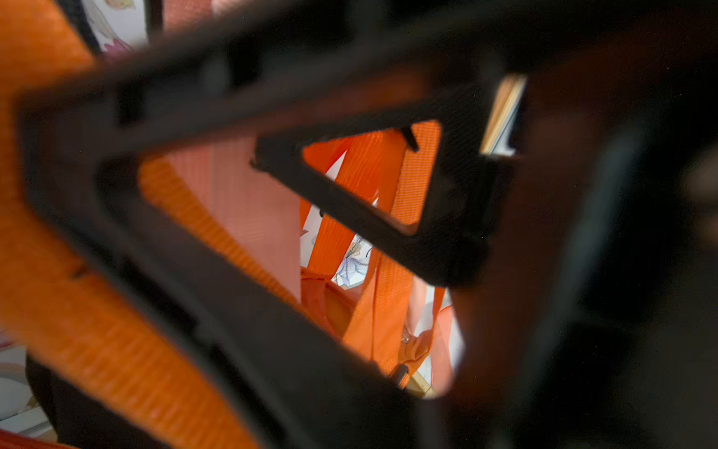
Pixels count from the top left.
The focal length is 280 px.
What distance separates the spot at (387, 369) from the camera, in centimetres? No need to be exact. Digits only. 21
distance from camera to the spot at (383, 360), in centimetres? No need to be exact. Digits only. 20
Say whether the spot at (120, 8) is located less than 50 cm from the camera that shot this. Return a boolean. true
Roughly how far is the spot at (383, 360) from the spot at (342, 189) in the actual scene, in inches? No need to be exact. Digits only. 6
